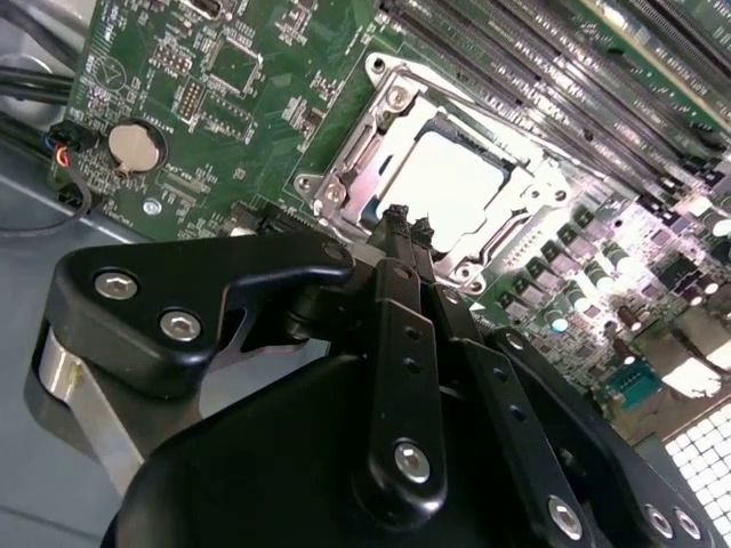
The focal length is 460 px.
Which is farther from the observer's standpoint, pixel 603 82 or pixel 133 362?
pixel 603 82

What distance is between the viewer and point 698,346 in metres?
0.208

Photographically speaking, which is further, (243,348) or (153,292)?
(243,348)

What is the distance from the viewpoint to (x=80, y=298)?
67 mm

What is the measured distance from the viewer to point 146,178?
194 millimetres

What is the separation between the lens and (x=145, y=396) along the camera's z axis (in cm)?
7.0

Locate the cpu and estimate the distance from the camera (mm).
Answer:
(451, 184), 183 mm

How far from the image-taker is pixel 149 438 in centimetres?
6.5

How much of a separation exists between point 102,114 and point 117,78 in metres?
0.017

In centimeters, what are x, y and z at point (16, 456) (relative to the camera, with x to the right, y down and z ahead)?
(-9.3, 4.9, 12.0)

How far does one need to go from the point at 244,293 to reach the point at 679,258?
0.207 meters

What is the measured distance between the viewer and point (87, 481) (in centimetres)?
12.5

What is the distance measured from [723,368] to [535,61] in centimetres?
16.3

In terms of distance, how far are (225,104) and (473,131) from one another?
97 millimetres

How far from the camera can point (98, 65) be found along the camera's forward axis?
171 millimetres

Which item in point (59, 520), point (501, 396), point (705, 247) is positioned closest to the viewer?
point (501, 396)

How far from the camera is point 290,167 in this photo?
0.623ft

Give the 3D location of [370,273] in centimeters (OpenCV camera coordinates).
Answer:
(0.2, 0.0, 12.1)
